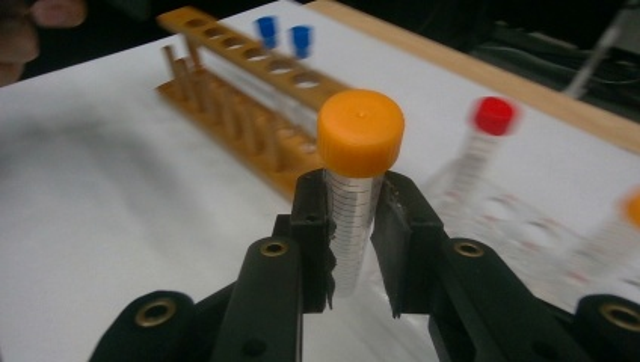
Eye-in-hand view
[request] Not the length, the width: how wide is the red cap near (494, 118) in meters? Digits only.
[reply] 0.018
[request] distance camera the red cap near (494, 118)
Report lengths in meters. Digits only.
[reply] 0.160
